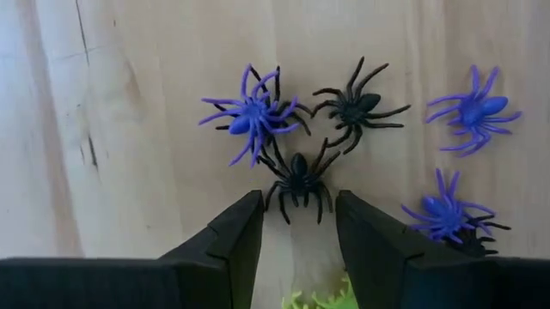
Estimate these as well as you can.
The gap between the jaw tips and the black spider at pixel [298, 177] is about 1.2 centimeters.
